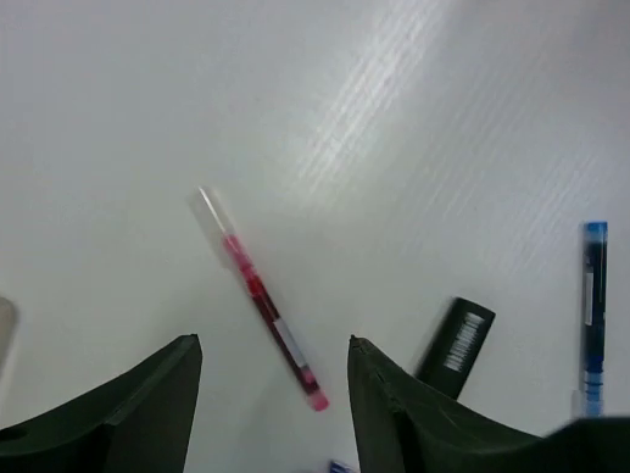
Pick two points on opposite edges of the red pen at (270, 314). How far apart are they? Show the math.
True size ≈ 14.2 cm
Opposite edges: (201, 188), (322, 408)
Size in the image = sqrt((322 - 201)^2 + (408 - 188)^2) = 251 px
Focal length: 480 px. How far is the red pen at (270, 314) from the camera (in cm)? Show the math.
Depth = focal length * true size / size in the image = 480 * 14.2 / 251 = 27.2 cm
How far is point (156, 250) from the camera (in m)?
0.27
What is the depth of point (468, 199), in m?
0.26
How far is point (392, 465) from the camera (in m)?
0.09
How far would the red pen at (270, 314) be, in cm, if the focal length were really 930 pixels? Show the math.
Depth = focal length * true size / size in the image = 930 * 14.2 / 251 = 52.6 cm
